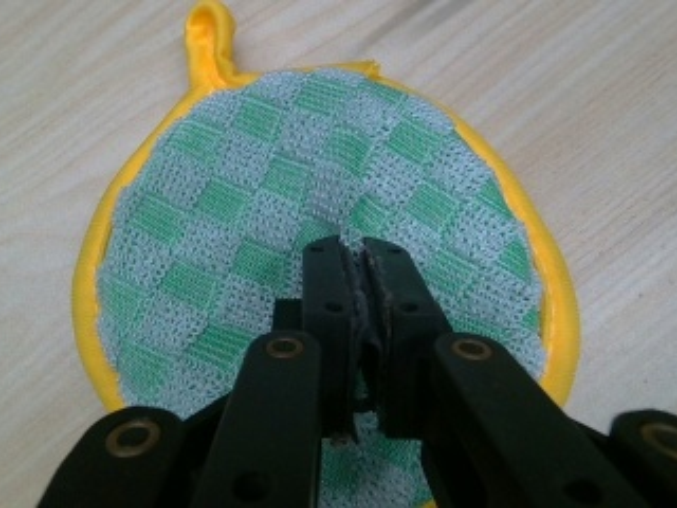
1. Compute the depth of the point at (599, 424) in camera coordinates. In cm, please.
Depth: 12.7cm.
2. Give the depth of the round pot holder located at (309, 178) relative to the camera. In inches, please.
The depth is 4.3in.
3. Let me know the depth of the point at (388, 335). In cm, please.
7.8cm, roughly.
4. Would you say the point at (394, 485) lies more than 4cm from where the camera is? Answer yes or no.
yes
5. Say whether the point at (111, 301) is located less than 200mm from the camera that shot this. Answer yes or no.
yes
